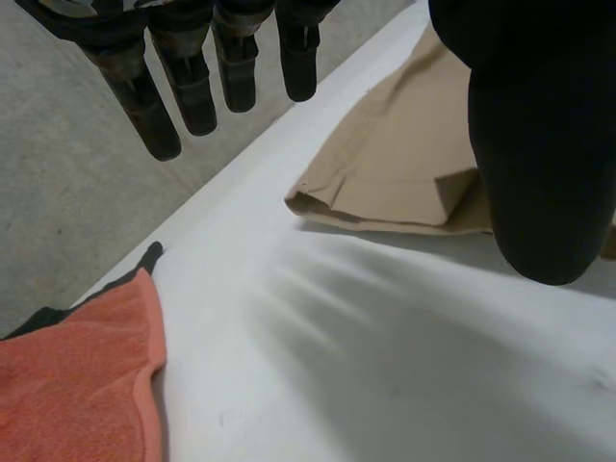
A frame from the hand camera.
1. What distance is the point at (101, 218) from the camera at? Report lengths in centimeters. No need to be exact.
about 64 centimeters
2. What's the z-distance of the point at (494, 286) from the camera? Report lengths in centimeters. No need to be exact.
about 18 centimeters
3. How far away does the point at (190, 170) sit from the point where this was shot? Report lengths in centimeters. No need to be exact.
about 69 centimeters
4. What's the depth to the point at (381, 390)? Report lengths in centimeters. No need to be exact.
about 18 centimeters
